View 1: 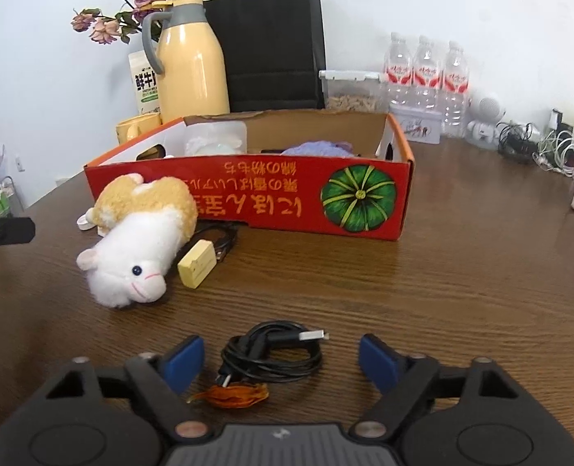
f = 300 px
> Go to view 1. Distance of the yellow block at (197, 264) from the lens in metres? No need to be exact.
0.21 m
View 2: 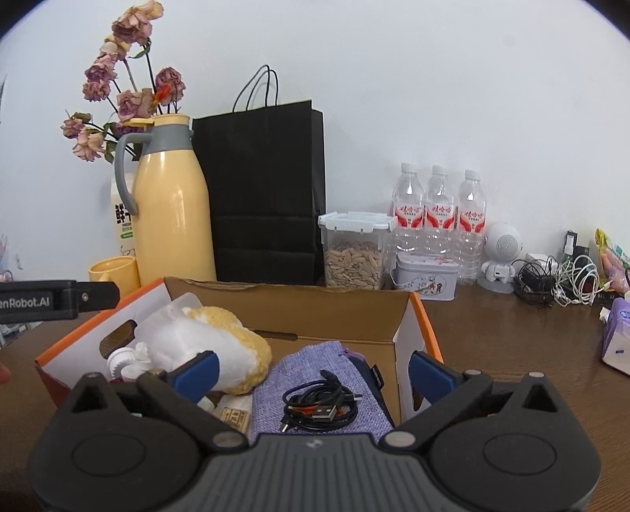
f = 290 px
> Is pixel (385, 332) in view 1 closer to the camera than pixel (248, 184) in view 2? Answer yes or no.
Yes
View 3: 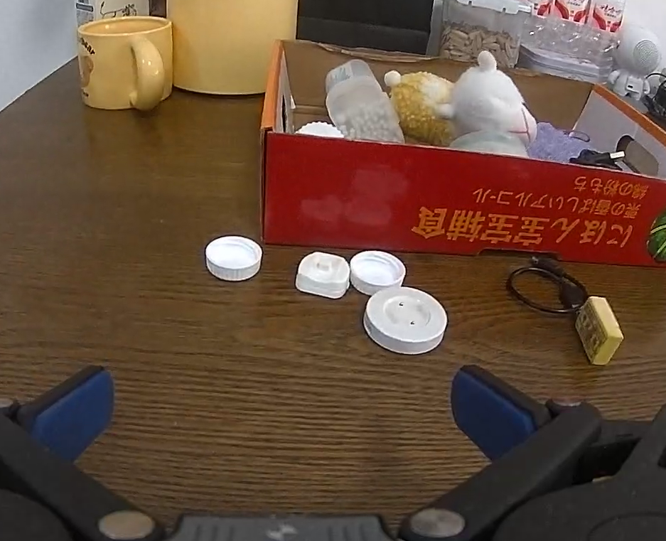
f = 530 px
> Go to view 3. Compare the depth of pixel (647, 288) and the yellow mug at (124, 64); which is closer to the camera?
Pixel (647, 288)
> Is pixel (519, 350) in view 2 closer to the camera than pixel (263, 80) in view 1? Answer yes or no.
Yes
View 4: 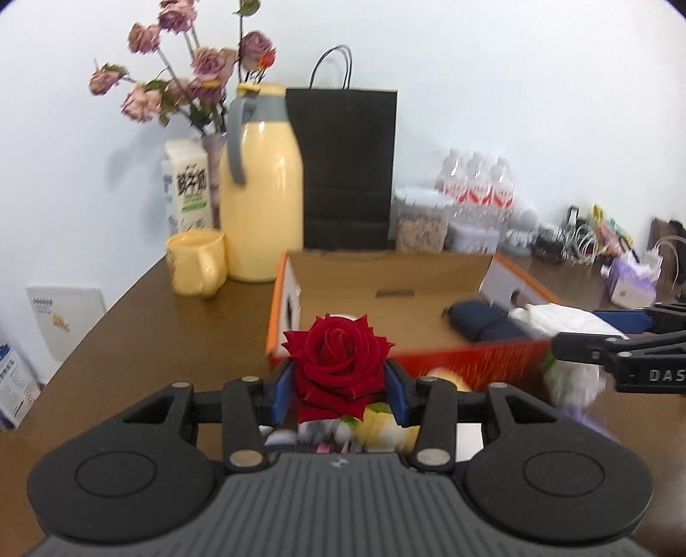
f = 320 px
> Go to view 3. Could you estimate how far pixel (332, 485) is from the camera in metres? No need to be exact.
0.19 m
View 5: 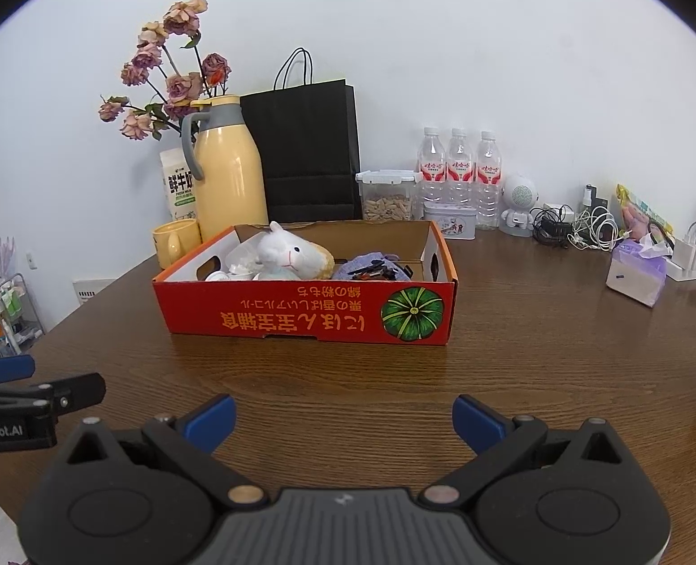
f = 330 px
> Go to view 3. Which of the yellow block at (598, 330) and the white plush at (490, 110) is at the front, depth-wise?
The yellow block
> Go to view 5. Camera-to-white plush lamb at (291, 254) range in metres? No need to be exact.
0.35 m
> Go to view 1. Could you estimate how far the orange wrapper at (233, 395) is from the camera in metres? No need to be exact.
0.12 m
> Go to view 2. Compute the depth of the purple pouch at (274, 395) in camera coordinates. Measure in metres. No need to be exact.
0.23 m
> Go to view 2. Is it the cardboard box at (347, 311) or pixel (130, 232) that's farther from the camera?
Pixel (130, 232)
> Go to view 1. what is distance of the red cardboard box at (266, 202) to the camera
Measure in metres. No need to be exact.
0.25 m
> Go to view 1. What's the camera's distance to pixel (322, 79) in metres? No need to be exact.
0.54 m
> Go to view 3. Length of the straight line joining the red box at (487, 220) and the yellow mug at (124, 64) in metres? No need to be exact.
0.35 m
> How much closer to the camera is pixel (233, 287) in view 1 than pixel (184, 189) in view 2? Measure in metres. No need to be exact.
0.19 m
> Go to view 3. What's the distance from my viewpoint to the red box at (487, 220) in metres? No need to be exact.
0.30 m
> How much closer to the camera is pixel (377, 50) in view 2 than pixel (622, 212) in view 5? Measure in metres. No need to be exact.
0.15 m
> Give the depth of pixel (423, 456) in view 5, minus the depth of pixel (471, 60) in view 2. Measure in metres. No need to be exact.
-0.20 m
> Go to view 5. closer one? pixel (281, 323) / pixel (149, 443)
Pixel (149, 443)
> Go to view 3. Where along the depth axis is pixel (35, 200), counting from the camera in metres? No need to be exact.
0.32 m
